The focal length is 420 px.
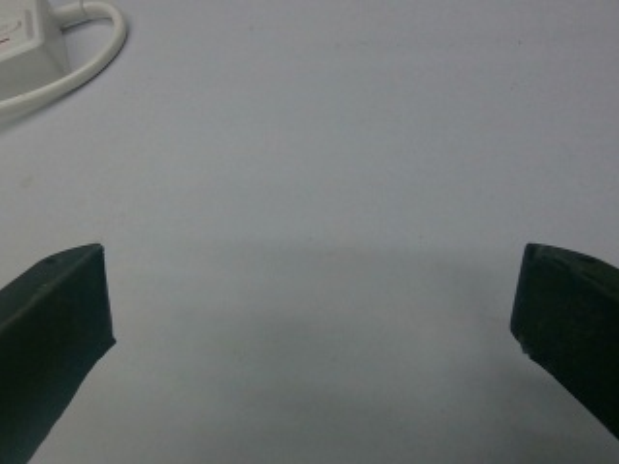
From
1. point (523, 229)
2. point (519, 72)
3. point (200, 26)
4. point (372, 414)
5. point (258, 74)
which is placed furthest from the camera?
point (200, 26)

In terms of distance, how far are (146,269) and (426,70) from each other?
140mm

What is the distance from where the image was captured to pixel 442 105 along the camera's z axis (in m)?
0.169

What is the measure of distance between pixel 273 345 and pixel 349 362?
0.022 m

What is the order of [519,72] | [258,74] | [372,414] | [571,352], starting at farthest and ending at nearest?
[258,74] > [519,72] > [372,414] > [571,352]

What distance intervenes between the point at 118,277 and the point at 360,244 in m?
0.083

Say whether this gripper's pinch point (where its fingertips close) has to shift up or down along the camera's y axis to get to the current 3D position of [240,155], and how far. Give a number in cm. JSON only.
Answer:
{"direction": "up", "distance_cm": 3.7}

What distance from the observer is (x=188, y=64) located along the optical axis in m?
0.209

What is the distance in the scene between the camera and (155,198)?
0.524 feet

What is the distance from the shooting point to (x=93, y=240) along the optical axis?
152mm

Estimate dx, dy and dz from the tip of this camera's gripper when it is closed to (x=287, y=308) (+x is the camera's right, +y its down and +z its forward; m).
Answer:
(-0.005, 0.017, 0.015)

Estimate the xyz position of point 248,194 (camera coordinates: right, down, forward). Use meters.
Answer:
(-0.023, -0.014, 0.155)

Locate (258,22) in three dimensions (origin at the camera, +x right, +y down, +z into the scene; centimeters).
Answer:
(-2.8, -11.2, 22.3)

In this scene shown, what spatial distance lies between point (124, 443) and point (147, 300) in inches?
1.68

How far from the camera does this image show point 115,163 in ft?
0.573

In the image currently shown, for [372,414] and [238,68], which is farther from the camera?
[238,68]

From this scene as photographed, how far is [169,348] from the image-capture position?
12.4cm

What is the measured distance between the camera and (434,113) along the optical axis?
168 millimetres

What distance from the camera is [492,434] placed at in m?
0.104

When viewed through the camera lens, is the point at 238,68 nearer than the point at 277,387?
No

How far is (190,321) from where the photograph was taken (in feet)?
0.421

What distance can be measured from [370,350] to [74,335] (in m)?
0.076

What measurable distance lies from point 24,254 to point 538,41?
22.6 centimetres

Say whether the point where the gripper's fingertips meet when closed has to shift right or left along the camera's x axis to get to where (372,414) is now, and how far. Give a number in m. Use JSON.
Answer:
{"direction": "right", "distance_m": 0.018}

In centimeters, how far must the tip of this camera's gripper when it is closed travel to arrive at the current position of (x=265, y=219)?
3.9

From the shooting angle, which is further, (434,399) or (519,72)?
(519,72)

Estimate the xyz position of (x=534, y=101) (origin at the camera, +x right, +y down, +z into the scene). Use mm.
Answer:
(84, -49, 164)
